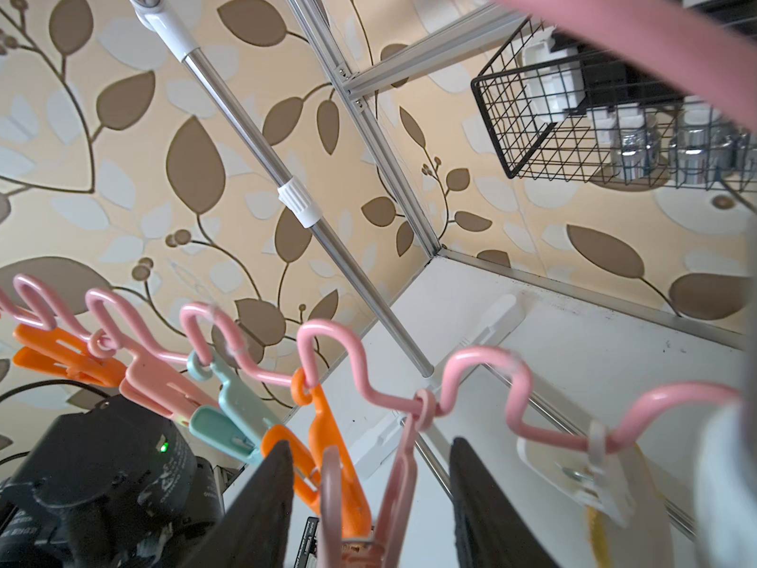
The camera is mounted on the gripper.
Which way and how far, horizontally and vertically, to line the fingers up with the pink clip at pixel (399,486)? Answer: 0.8cm right; 0.1cm down
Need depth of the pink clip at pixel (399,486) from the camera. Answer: about 9.0cm
